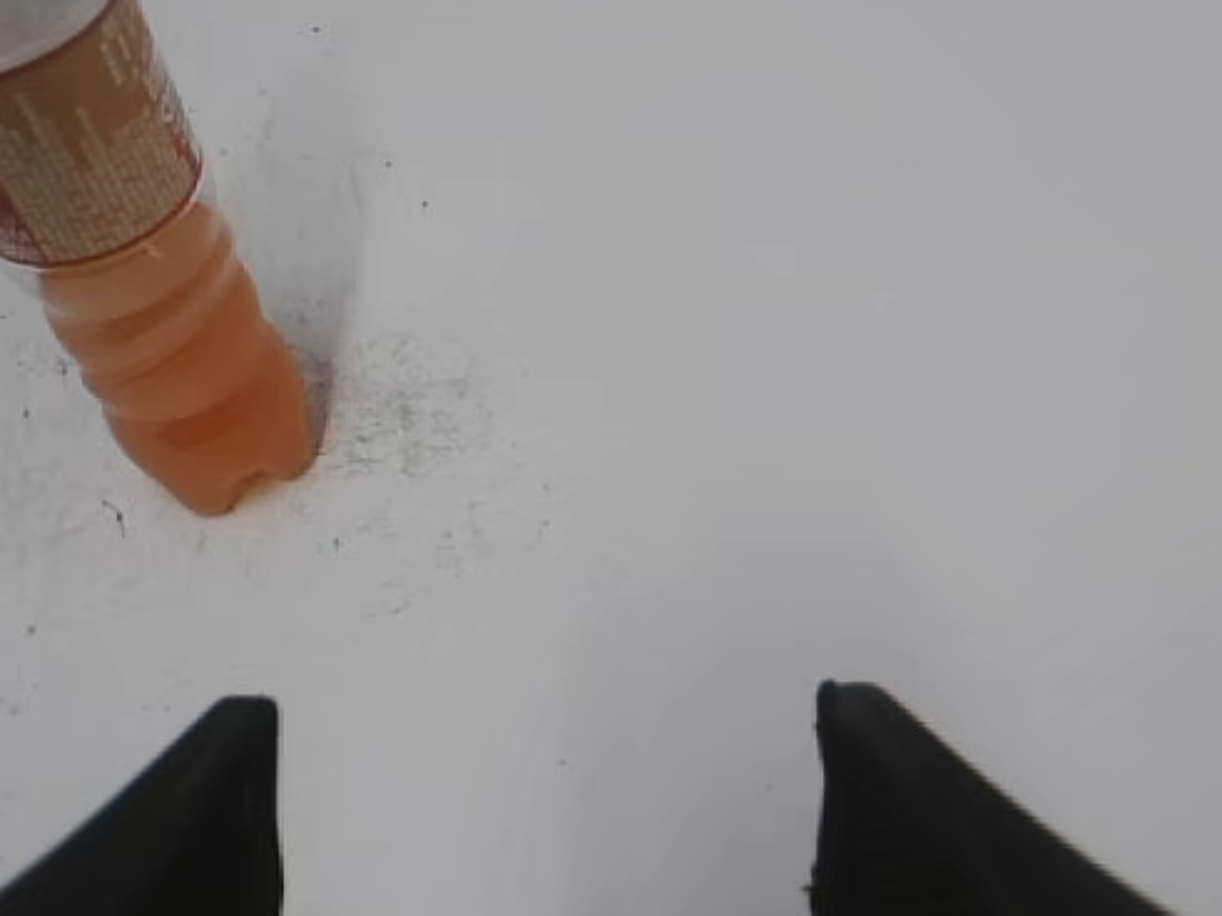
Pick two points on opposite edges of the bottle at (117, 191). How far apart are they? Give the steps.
Actual span ~ 5.4 cm
Endpoints: (8, 263), (196, 140)
Span in the image = sqrt((196 - 8)**2 + (263 - 140)**2) = 225 px
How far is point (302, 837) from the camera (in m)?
0.328
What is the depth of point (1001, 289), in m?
0.410
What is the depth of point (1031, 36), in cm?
47.7
